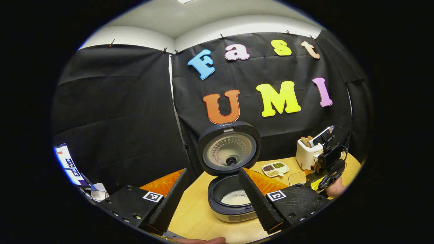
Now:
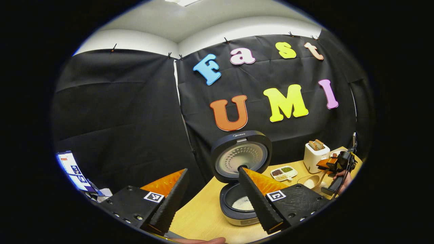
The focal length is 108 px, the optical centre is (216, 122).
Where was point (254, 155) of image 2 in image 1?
[243, 147]
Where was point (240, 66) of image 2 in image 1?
[234, 62]
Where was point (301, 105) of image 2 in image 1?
[293, 101]
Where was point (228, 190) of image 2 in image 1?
[217, 183]
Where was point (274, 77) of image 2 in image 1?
[268, 73]
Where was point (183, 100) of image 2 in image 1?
[176, 93]
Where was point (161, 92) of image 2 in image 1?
[155, 85]
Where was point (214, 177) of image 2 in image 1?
[204, 171]
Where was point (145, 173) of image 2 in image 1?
[137, 166]
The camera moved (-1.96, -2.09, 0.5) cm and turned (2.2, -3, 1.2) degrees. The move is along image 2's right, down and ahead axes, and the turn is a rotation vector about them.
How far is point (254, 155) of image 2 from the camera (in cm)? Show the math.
In image 1: (243, 147)
Lens distortion: too large to triangulate
Depth ≈ 33.9 cm
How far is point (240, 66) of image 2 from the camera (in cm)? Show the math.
In image 1: (234, 62)
Lens distortion: too large to triangulate
Depth ≈ 80.0 cm
